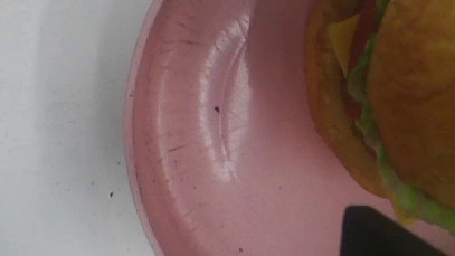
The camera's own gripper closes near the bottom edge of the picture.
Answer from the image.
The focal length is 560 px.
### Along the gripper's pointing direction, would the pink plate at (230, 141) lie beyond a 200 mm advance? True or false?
False.

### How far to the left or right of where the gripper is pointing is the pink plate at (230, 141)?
Right 35 mm.

